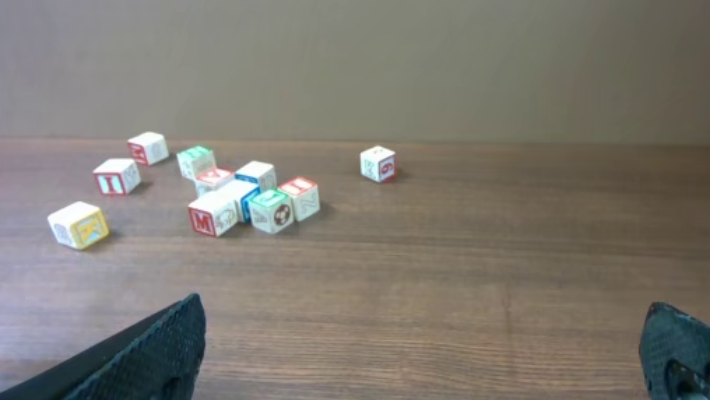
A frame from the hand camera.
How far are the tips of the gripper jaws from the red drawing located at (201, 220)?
0.394 metres
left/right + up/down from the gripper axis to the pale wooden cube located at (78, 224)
left: 0.314 metres / down: 0.153 metres
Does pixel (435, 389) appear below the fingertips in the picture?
yes
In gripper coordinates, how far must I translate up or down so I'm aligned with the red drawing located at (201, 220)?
down: 0.160 metres
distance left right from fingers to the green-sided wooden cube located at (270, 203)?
left: 0.147 metres
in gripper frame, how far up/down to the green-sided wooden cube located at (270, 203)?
down: 0.146 metres
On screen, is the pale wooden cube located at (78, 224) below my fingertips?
no
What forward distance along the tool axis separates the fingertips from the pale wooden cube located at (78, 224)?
0.271 metres
